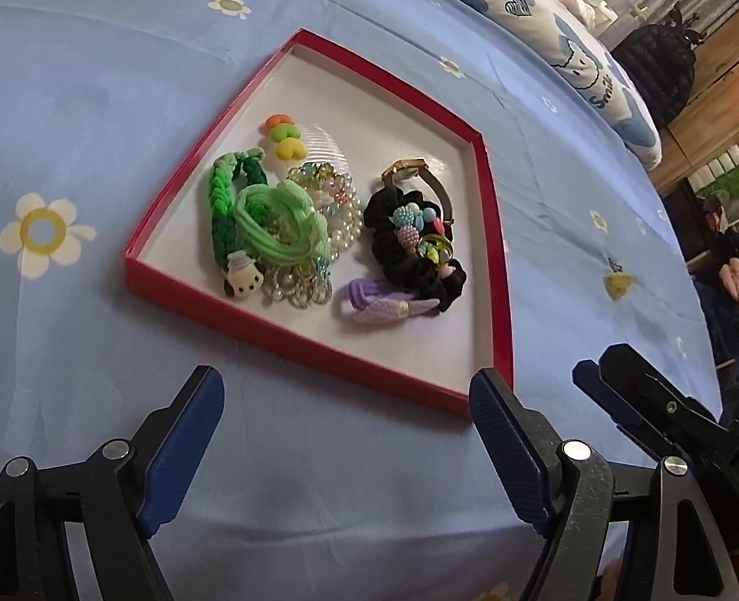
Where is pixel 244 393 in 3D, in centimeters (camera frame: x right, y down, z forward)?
(-5.4, 4.1, 15.7)

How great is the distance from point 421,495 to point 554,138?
61.4 centimetres

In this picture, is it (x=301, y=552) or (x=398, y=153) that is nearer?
(x=301, y=552)

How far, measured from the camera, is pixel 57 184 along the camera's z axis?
140 millimetres

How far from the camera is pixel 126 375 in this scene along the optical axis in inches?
5.19

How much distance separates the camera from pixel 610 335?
0.386m

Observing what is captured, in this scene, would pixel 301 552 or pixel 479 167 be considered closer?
pixel 301 552

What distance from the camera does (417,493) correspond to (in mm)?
179

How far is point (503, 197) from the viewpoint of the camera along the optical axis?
0.369 metres

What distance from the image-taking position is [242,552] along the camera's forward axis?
12.7cm

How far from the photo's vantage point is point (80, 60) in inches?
6.69

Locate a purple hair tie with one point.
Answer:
(383,304)

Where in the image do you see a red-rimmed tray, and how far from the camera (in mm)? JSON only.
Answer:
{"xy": [495, 261], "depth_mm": 270}

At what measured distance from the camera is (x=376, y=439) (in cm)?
18.1

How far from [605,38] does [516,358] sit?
1.843 metres

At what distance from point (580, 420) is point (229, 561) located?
284 millimetres

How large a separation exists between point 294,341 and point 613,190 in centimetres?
77.7

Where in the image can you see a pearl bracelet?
(340, 226)

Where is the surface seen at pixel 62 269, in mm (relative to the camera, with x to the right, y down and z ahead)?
(-135, -11, 129)

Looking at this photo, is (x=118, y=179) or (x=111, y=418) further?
(x=118, y=179)
